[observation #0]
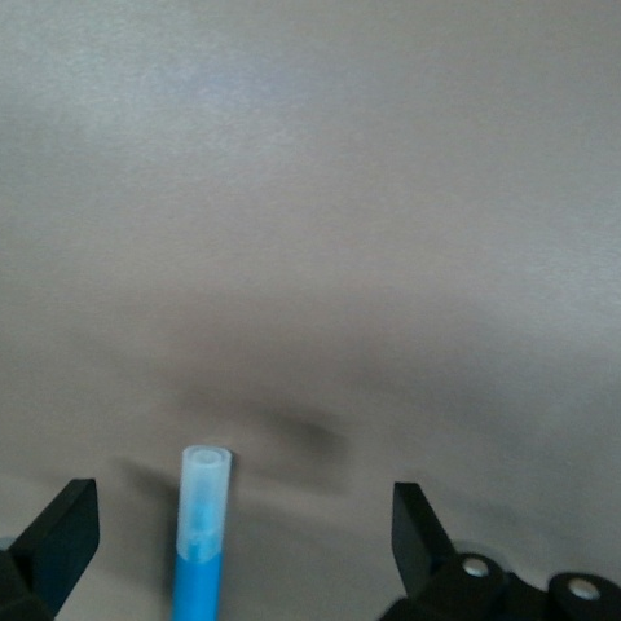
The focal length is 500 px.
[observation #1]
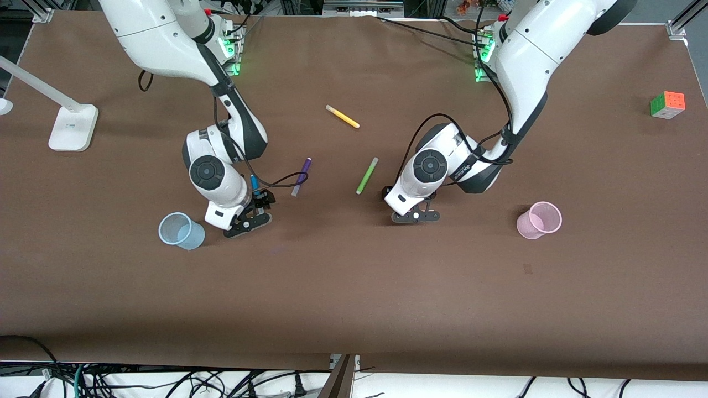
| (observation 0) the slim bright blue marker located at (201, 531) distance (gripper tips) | 2.2 cm |
